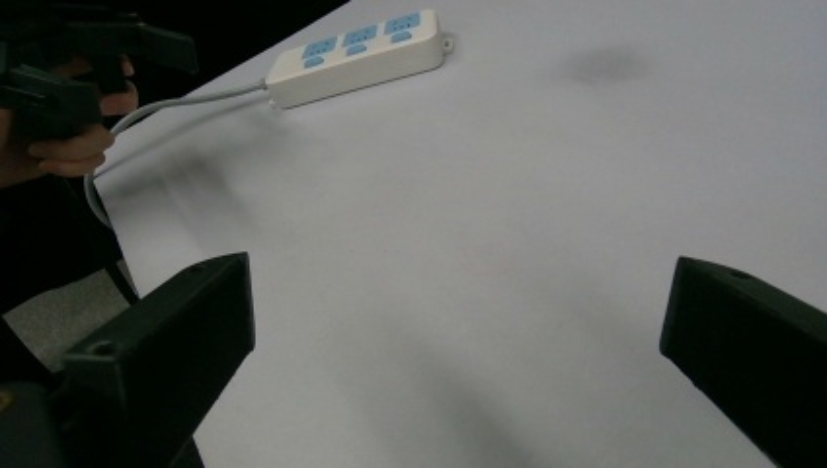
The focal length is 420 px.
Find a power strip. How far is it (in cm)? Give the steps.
Pixel: (396, 47)
Endpoints: (266, 83), (441, 35)
Apparent size = √((441 - 266)² + (83 - 35)²) = 181 px
Actual size ≈ 16.1 cm
Distance from the camera = focal length · actual size / apparent size = 420 · 16.1 / 181 = 37.4 cm
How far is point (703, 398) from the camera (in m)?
0.15
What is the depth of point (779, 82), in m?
0.23
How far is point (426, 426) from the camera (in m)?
0.17
